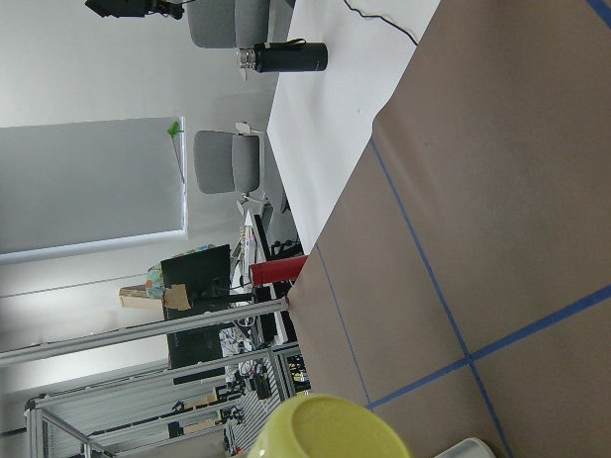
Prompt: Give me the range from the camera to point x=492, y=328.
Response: It's about 23 in away.

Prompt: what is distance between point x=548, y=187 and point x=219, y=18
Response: About 91 in apart.

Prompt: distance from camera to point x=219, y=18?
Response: 95 in from the camera.

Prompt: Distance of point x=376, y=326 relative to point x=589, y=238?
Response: They're about 20 in apart.

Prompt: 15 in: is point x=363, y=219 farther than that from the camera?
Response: yes

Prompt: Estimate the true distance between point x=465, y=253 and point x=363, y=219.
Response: I get 12 in.

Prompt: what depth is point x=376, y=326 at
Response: Depth: 35 in.

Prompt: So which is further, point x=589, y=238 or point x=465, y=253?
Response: Point x=465, y=253 is more distant.

